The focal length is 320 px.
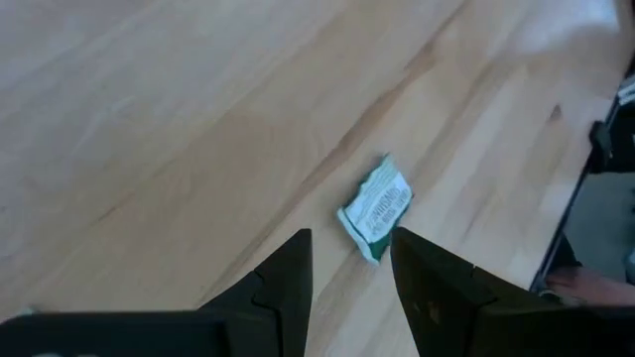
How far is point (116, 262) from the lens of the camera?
11.4 cm

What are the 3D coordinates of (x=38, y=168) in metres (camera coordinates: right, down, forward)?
(-0.090, -0.004, 0.101)

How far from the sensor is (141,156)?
11.7cm

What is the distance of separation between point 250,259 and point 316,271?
3.6 cm

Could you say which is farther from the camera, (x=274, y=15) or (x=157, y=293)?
(x=274, y=15)

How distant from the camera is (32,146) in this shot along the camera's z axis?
0.328ft

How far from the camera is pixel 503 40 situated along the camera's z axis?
24.6 cm

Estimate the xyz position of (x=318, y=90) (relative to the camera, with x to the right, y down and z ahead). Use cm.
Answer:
(-0.1, -4.5, 15.7)

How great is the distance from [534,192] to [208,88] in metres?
0.285

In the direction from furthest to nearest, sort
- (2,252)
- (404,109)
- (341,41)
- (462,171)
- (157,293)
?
(462,171)
(404,109)
(341,41)
(157,293)
(2,252)

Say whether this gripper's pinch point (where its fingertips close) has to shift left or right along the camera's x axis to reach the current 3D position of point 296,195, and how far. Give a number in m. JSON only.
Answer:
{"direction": "left", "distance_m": 0.022}

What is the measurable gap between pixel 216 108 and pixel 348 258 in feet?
0.326

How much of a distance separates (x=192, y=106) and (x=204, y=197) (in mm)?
36

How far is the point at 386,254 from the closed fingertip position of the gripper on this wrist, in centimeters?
8.5

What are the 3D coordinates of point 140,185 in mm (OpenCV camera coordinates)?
(-66, 1, 117)

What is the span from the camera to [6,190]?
9.7cm

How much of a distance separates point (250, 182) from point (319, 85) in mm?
59

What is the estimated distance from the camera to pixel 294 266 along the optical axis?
0.076 m

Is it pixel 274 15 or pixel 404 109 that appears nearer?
pixel 274 15

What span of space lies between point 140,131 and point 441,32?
0.186 m

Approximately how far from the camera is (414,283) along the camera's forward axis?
0.281 feet

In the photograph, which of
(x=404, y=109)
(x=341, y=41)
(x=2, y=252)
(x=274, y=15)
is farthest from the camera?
(x=404, y=109)

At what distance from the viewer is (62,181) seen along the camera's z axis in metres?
0.104

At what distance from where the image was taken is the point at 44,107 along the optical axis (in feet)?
0.332

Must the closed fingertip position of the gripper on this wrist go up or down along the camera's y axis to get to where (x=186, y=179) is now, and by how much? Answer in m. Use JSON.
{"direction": "up", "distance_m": 0.020}

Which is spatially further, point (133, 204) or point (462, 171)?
point (462, 171)

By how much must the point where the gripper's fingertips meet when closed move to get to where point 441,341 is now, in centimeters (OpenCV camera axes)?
(1.7, 1.7, -3.8)
